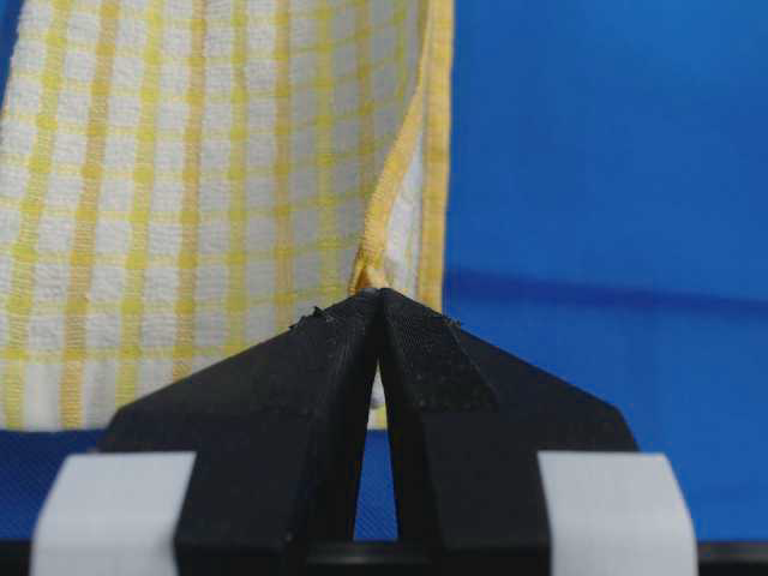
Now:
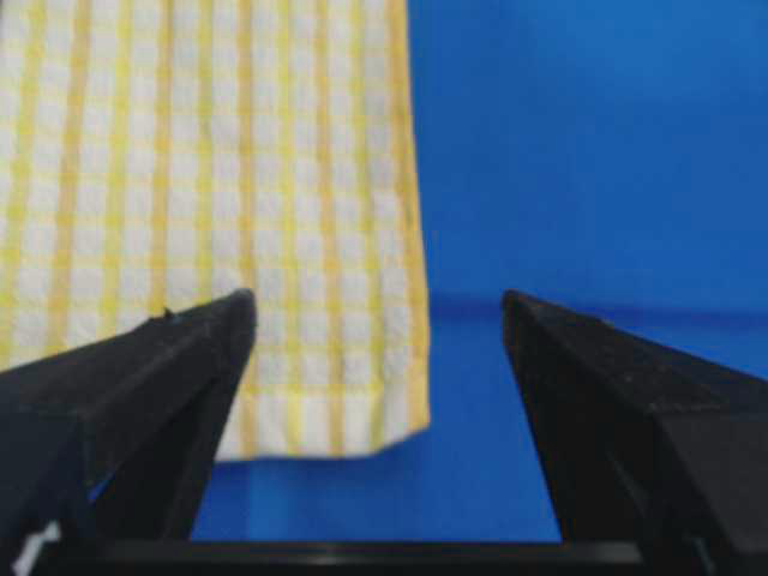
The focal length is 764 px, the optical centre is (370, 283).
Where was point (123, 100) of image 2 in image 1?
[153, 51]
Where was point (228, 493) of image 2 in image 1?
hidden
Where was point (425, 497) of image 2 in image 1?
hidden
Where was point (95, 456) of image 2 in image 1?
on the gripper
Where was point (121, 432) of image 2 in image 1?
on the gripper
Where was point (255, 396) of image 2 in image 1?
hidden
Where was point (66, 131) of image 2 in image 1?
[94, 82]
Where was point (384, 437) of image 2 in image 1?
hidden
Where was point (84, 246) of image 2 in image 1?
[112, 200]
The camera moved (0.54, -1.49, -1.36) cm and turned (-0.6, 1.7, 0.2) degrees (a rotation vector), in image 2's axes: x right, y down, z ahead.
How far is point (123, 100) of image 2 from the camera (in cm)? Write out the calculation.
Same point in image 1: (153, 51)
Lens distortion: small
Without the rotation = (153, 51) rotated by (0.6, -1.7, -0.2) degrees = (127, 41)
Shift in y = 41 - 100 = -59 px
Pixels from centre = 41 - 283 = -242 px
Depth = (focal length * move down - pixels from centre * move ahead) / shift = (764 * (-1.49) - (-242) * (-1.36)) / (-59) = (-1138.36 - 329.12) / (-59) = -1467.48 / (-59) = 24.9 cm
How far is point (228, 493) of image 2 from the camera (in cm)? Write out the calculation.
Same point in image 1: hidden, so can't triangulate
Estimated depth ≈ 23.0 cm
